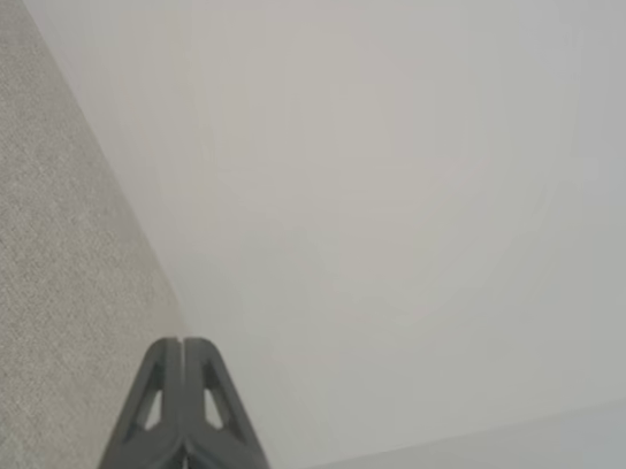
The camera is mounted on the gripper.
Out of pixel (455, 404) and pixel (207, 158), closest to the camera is pixel (207, 158).
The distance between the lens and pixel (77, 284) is 11.4 inches.
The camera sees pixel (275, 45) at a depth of 23.2 inches.
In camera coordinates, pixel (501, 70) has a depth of 23.6 inches.
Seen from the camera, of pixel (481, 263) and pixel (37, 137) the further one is pixel (481, 263).
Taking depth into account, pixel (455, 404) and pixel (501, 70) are 17.4 inches apart.
